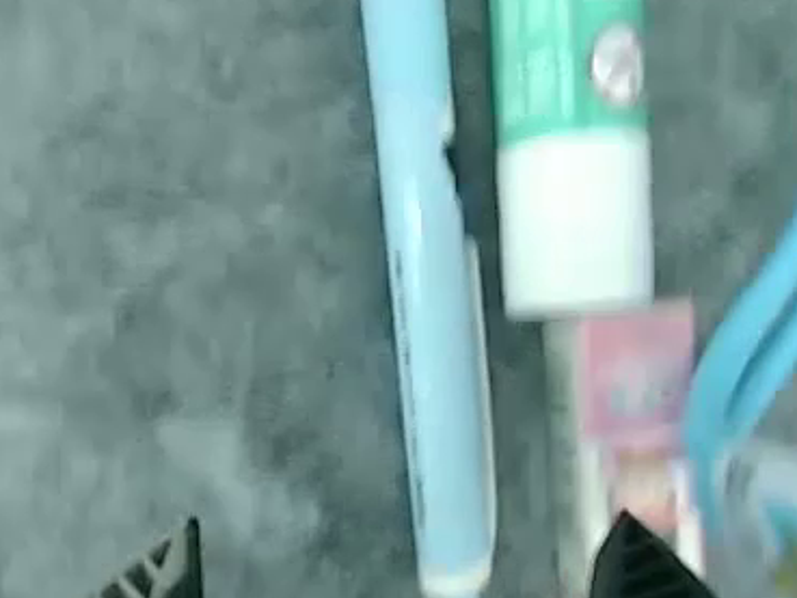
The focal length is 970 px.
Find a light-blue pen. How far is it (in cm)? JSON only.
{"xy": [428, 296], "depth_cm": 13.3}
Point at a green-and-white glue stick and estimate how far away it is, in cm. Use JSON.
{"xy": [569, 102], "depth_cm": 12.5}
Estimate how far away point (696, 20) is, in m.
0.139
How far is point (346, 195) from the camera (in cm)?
13.6
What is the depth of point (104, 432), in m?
0.135
